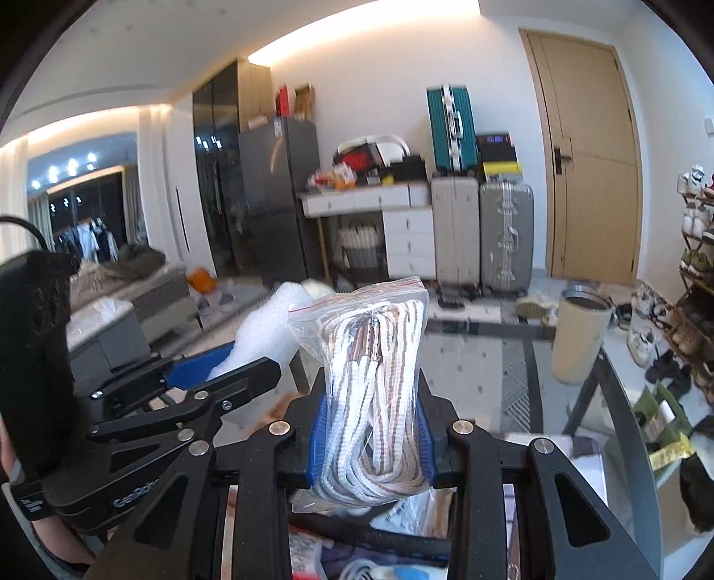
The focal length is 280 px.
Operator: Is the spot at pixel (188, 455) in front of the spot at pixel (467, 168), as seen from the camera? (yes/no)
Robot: yes
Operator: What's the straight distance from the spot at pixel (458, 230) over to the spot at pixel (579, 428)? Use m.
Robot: 1.51 m
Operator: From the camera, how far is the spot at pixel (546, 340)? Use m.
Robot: 0.44 m
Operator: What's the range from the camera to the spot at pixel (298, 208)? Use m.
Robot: 1.94 m
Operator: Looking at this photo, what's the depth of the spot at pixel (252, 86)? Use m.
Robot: 1.76 m
